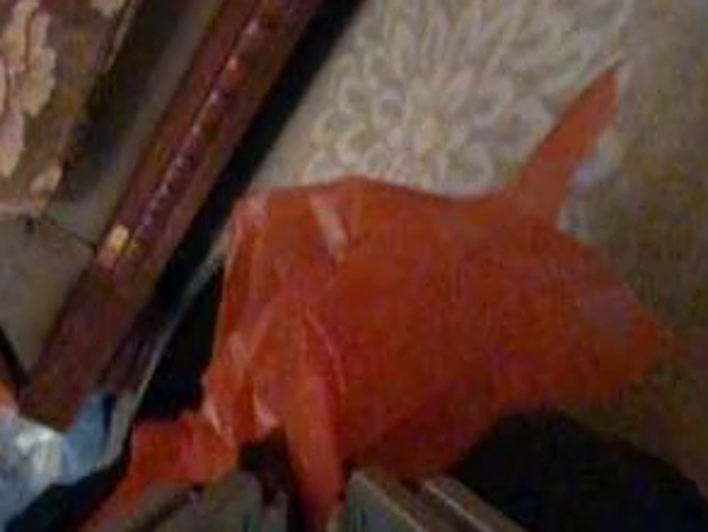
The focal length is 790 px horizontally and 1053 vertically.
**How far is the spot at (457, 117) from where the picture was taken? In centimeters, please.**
roughly 72.5 centimeters

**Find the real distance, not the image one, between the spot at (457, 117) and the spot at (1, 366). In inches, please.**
roughly 27.4 inches

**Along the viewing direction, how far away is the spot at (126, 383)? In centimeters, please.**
roughly 111.0 centimeters

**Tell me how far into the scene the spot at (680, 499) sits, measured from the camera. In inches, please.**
roughly 17.2 inches

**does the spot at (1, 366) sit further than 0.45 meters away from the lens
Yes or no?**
yes

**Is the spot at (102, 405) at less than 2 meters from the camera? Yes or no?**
yes

